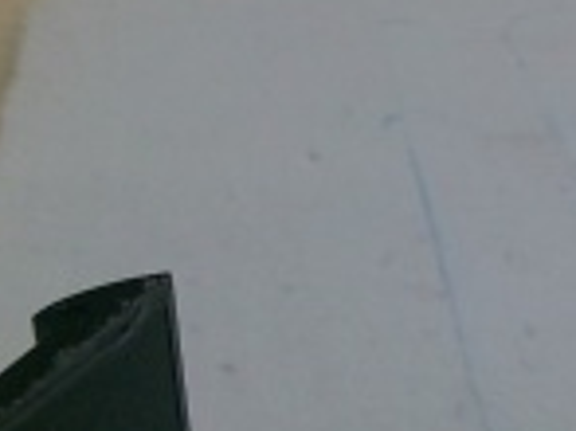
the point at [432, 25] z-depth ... 35.2 cm
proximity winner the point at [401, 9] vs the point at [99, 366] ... the point at [99, 366]
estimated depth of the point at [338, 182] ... 27.7 cm
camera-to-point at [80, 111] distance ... 30.8 cm
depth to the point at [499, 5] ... 36.4 cm
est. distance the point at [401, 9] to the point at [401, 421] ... 20.7 cm
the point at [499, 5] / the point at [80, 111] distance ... 17.7 cm
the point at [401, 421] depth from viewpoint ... 20.6 cm
